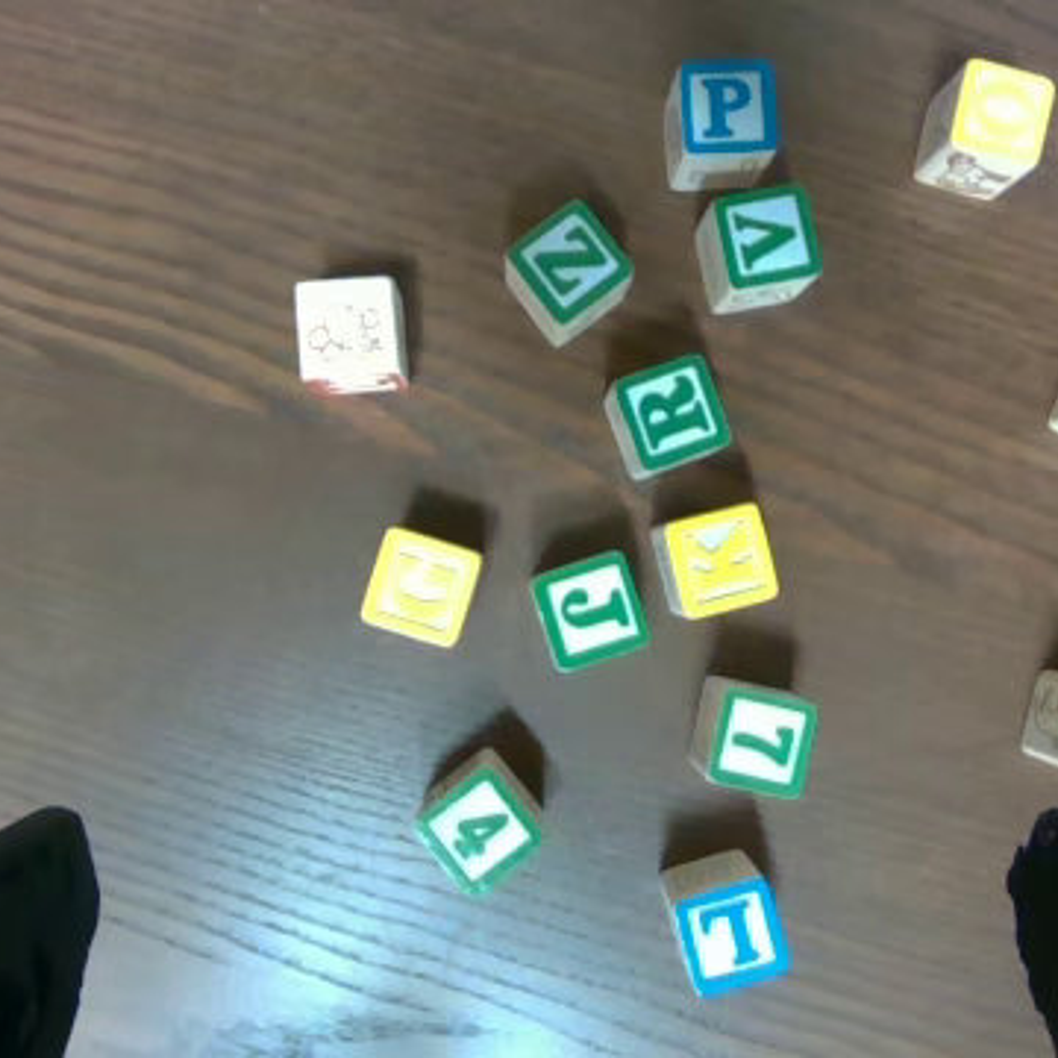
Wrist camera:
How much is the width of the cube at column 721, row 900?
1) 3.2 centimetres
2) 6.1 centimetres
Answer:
1
